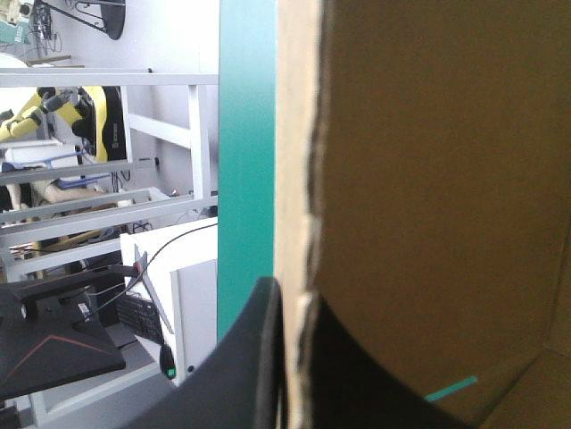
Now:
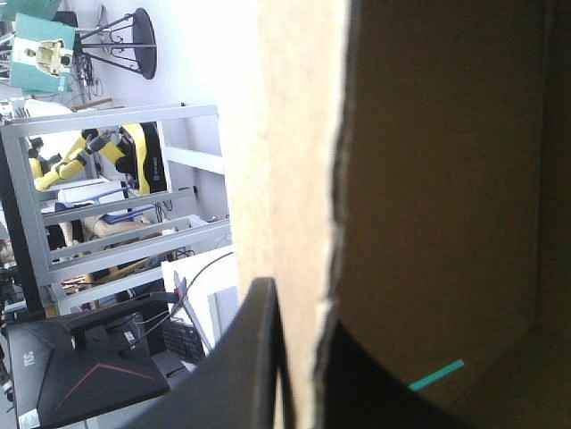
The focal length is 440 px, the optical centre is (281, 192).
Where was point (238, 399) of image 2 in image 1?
on the gripper
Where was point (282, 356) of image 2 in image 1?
on the gripper
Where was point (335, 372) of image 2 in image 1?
on the gripper
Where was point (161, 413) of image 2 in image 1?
on the gripper
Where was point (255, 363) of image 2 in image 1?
on the gripper
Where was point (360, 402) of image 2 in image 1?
on the gripper
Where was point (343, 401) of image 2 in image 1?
on the gripper
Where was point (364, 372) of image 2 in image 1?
on the gripper
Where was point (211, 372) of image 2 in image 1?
on the gripper
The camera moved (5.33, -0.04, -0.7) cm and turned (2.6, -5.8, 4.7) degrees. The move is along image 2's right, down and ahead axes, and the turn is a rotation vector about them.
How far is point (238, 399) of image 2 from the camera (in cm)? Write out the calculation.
Same point in image 1: it moves with the camera, so can't triangulate
Estimated depth ≈ 6.5 cm
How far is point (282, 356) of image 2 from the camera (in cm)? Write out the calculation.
Same point in image 1: it moves with the camera, so can't triangulate
Estimated depth ≈ 9.6 cm
